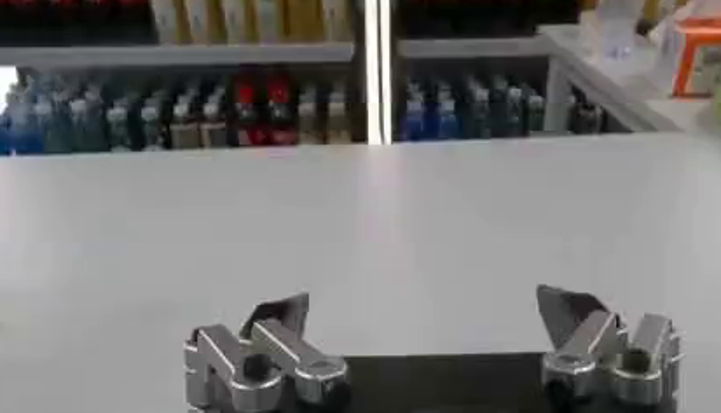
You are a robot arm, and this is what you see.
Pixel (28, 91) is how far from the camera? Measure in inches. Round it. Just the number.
60
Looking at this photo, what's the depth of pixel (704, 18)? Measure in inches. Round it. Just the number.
29
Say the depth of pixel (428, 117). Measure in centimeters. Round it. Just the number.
138
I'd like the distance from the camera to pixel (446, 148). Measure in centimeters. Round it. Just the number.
59
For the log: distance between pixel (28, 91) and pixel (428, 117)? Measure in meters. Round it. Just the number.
1.01
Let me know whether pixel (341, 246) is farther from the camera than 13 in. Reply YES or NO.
YES
